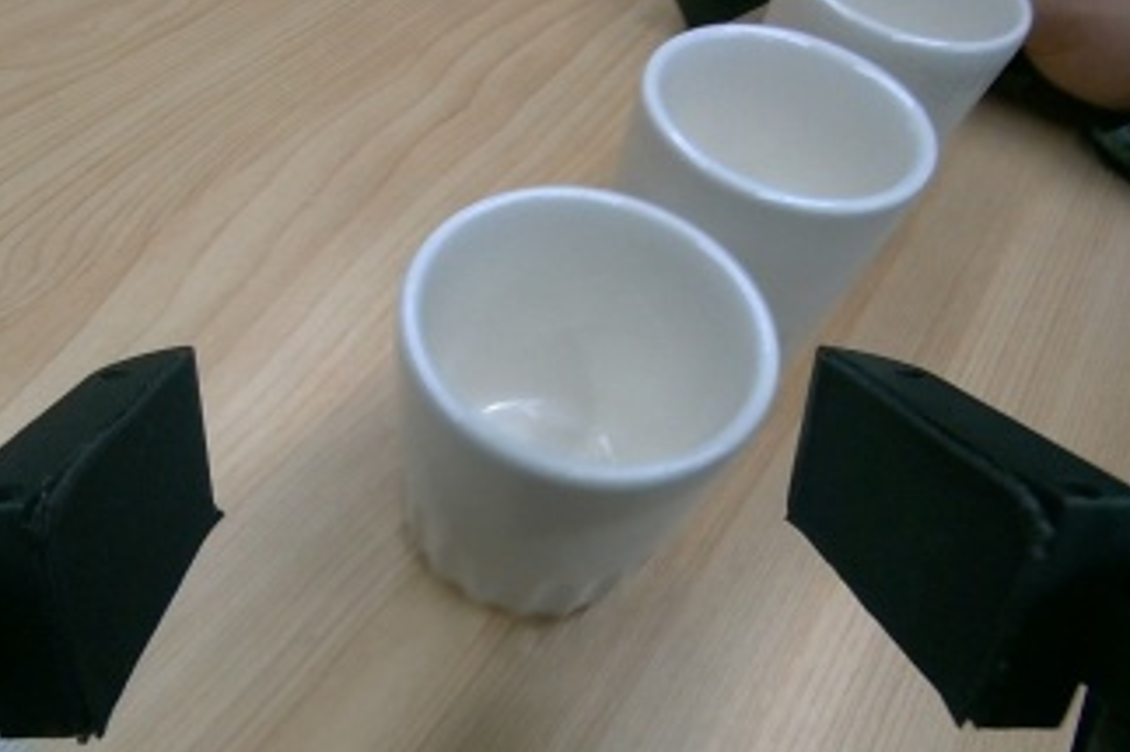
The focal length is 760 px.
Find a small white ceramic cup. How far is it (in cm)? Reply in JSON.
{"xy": [781, 145], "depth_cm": 18.8}
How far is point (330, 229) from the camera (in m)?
0.23
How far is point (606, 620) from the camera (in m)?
0.17
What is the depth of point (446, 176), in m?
0.24
